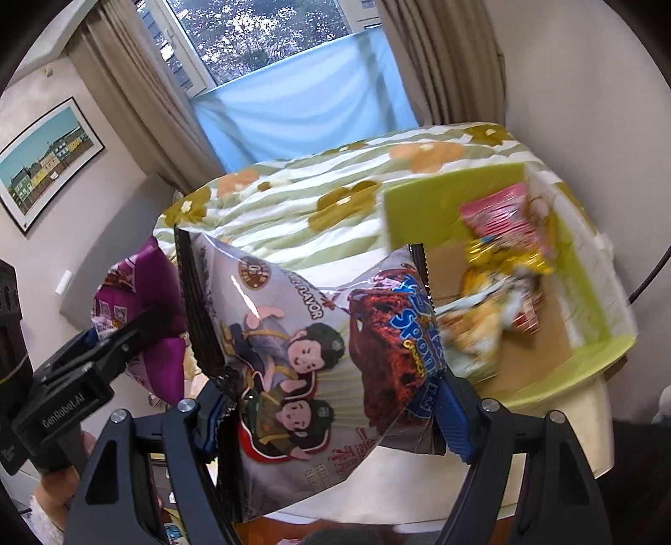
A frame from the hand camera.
What distance separates the grey snack bag located at <302, 336> from the camera in centimeters? Just the number. Answer: 7.9
Please report the distance between the lens and the point at <312, 277>. Give it in centimeters. Just the number. Answer: 48.5
What's the difference between how far the lime-green box located at <423, 206> is and how far the point at <336, 435> is from the camera in centimeters? Just the number. Answer: 28.6
nearer the camera? the point at <264, 209> or the point at <453, 438> Answer: point at <453, 438>
the point at <183, 184> further than 300 centimetres from cam
Return a boolean. Answer: False
